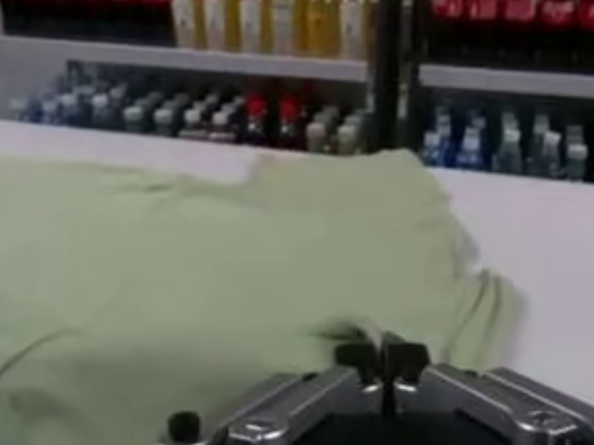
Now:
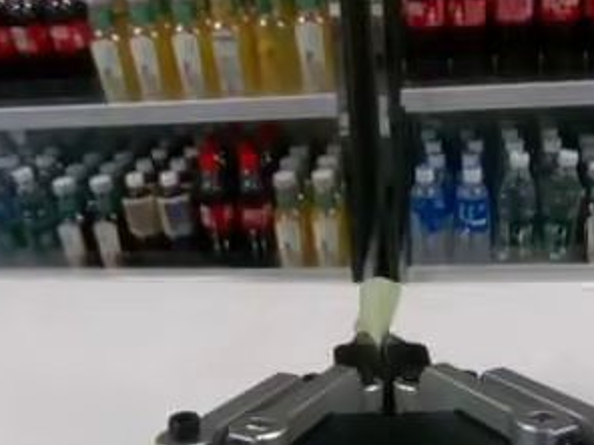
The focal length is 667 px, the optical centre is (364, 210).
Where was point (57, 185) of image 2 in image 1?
[127, 113]
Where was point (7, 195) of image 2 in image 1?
[84, 116]
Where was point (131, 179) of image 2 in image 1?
[189, 114]
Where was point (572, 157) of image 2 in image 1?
[555, 138]
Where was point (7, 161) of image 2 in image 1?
[87, 88]
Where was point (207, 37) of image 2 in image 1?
[267, 3]
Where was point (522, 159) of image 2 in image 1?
[514, 135]
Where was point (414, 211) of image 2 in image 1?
hidden
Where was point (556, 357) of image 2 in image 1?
[477, 203]
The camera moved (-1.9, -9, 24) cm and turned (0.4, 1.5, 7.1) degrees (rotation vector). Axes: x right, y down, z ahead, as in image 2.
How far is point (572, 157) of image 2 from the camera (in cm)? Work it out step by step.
In image 1: (555, 138)
Lens distortion: small
Without the rotation = (555, 138) rotated by (-0.4, -1.5, -7.1) degrees = (526, 121)
Parallax in x = 526 - 572 = -46 px
Pixels from centre = 526 - 364 = 162 px
Depth = (focal length * move right - pixels from centre * move ahead) / parallax = (667 * (-1.9) - 162 * 24) / (-46) = (-1267.3 - 3888) / (-46) = -5155.3 / (-46) = 112.1 cm
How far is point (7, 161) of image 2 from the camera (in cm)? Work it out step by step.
In image 1: (87, 88)
Lens distortion: small
Without the rotation = (87, 88) rotated by (-0.4, -1.5, -7.1) degrees = (54, 128)
Parallax in x = 54 - 7 = 47 px
Pixels from centre = 54 - 364 = -310 px
Depth = (focal length * move right - pixels from centre * move ahead) / parallax = (667 * (-1.9) - (-310) * 24) / 47 = (-1267.3 - (-7440)) / 47 = 6172.7 / 47 = 131.3 cm
